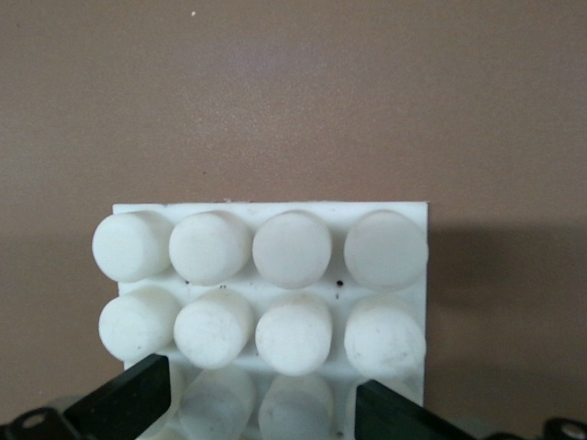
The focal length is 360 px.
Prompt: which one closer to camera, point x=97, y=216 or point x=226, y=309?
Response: point x=226, y=309

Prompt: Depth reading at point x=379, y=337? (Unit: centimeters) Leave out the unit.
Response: 11.4

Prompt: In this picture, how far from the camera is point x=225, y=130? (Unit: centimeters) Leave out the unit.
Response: 14.5

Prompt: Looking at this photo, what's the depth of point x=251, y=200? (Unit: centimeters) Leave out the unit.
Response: 14.5

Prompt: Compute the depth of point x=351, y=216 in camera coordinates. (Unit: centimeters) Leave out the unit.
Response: 12.7

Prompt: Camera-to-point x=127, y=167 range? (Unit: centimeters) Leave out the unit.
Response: 15.5

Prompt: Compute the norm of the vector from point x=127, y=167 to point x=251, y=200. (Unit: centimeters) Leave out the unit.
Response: 5.9

